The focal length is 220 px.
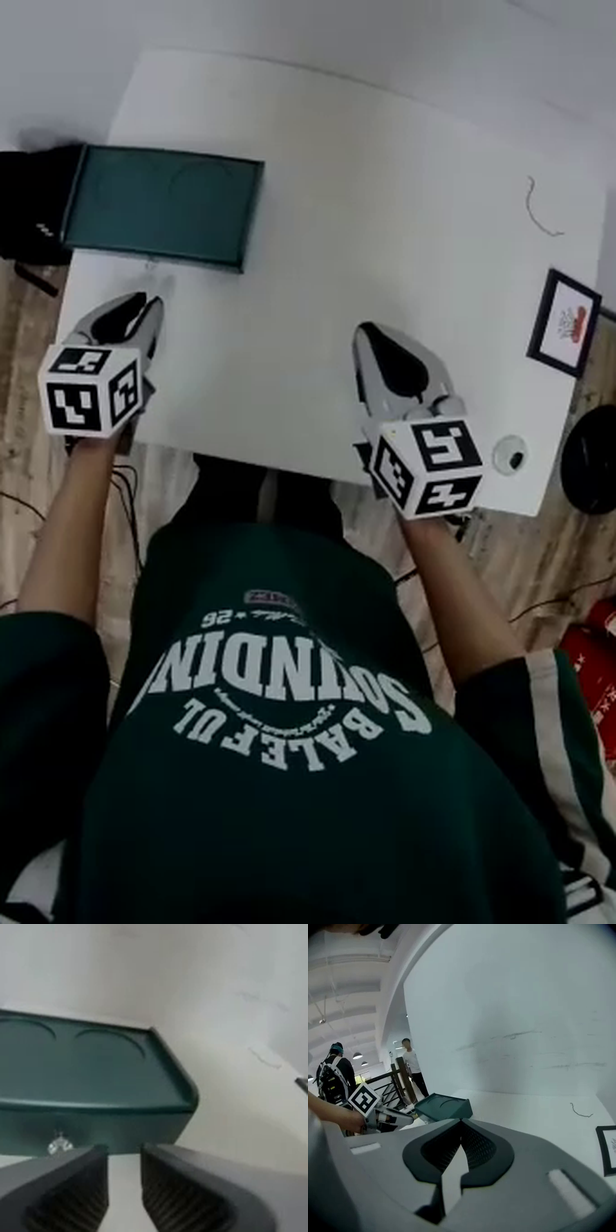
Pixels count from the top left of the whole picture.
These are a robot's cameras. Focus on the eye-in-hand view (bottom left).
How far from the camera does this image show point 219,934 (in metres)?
0.44

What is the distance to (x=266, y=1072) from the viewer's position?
546mm

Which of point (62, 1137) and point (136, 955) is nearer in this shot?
point (62, 1137)

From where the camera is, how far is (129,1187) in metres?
0.19

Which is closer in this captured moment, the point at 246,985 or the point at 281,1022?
the point at 246,985

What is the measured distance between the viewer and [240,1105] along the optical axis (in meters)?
0.38

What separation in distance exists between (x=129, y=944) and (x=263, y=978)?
1.310ft

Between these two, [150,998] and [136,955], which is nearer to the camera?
[136,955]

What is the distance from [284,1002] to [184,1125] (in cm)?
64.5

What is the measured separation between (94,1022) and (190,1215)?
0.23 metres

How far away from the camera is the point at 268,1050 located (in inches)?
27.59

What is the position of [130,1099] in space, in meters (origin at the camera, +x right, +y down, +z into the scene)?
(-0.019, 0.019, 0.186)

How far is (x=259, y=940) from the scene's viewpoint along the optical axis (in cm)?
48.0

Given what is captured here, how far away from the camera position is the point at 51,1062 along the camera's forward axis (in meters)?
0.18

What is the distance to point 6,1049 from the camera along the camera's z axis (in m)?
0.17

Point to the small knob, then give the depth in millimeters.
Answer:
(61, 1144), 172 millimeters

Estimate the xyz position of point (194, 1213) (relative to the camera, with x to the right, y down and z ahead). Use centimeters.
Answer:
(1.7, 5.2, 8.0)

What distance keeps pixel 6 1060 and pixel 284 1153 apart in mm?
386
